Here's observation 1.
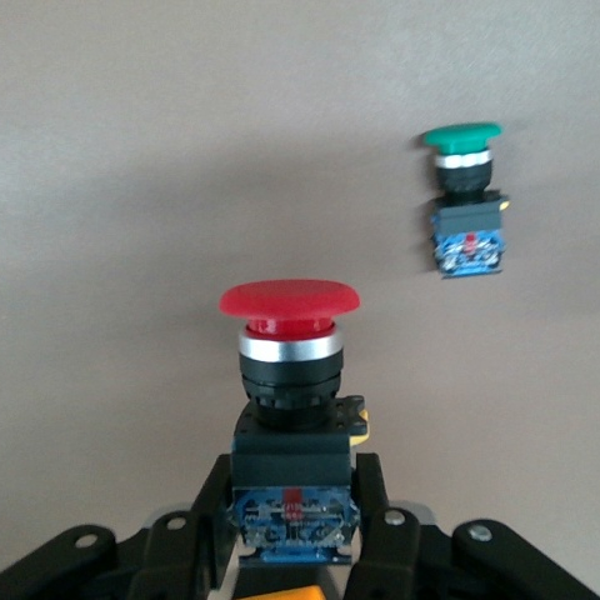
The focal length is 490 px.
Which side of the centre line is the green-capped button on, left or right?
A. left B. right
B.
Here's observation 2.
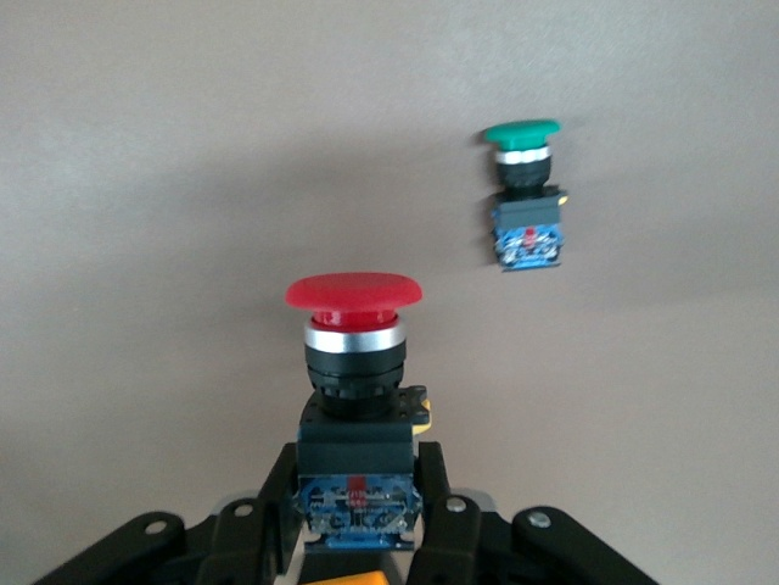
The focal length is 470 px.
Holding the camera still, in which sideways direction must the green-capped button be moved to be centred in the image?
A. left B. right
A.
